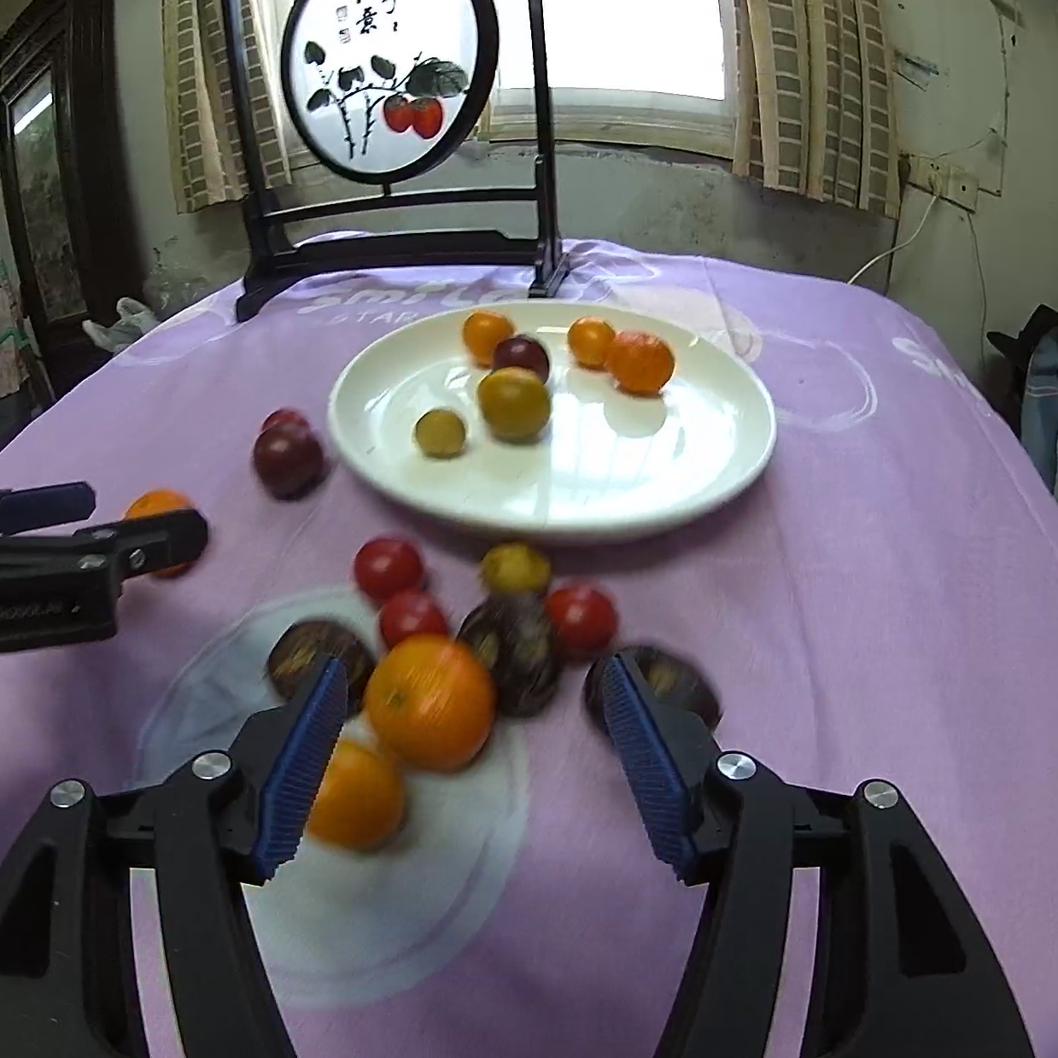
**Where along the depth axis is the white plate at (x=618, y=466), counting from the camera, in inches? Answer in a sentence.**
Along the camera's viewing axis, the white plate at (x=618, y=466) is 10.6 inches out.

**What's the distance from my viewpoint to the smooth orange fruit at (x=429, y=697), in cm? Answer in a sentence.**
The smooth orange fruit at (x=429, y=697) has a depth from the camera of 15.2 centimeters.

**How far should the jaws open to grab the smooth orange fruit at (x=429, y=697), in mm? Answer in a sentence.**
The width of the smooth orange fruit at (x=429, y=697) is 41 millimeters.

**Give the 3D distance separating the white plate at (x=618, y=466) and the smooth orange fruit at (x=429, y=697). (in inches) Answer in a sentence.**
The 3D distance between the white plate at (x=618, y=466) and the smooth orange fruit at (x=429, y=697) comes to 6.6 inches.

